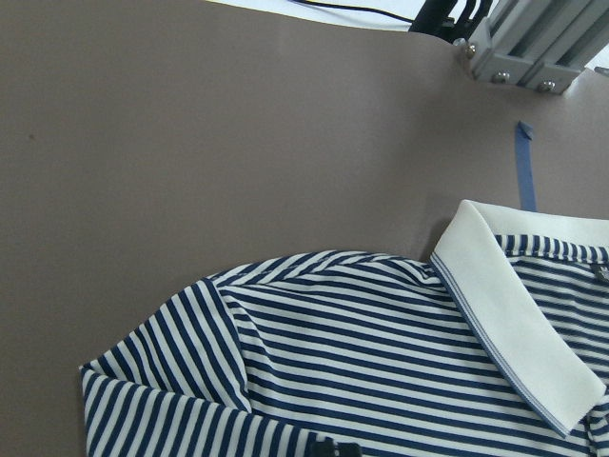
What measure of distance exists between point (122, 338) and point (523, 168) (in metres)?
0.24

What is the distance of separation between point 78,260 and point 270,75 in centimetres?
14.9

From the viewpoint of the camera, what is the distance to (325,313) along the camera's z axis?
0.21 metres

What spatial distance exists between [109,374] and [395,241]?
0.15 meters

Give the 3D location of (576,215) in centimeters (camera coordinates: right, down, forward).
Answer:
(16.4, -0.9, 26.8)

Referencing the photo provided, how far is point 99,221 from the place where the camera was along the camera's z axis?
21.6 cm

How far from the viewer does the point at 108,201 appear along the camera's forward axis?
0.22 metres

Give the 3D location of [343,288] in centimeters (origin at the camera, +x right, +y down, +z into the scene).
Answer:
(1.9, 2.9, 22.1)

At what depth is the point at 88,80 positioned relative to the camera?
0.801 ft

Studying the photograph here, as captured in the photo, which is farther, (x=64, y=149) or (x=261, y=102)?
(x=261, y=102)

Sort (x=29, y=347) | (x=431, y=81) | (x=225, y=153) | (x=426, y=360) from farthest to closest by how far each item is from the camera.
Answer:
(x=431, y=81)
(x=225, y=153)
(x=426, y=360)
(x=29, y=347)

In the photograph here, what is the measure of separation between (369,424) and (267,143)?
153 mm

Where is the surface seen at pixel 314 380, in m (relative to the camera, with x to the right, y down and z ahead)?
(0.004, 0.068, 0.203)

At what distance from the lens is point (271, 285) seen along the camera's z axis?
216 mm

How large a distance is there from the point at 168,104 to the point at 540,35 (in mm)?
214

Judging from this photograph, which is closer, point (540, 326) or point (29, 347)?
point (29, 347)

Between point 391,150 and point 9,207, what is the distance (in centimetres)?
20.2

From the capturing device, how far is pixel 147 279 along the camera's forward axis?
0.21m

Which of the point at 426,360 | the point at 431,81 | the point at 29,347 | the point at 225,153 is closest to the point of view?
the point at 29,347

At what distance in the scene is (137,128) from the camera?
0.782ft

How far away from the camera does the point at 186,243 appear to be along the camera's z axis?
0.22m

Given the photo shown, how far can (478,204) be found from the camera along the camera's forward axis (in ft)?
0.79

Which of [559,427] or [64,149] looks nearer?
[559,427]
